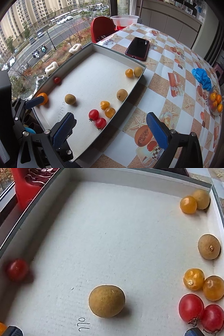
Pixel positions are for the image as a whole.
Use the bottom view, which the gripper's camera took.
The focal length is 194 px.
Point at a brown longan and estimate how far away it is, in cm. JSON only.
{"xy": [106, 301], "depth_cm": 14.1}
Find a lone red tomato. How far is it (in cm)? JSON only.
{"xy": [17, 270], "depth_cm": 16.5}
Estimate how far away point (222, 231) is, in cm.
17.8
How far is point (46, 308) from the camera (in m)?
0.163
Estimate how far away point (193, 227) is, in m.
0.214
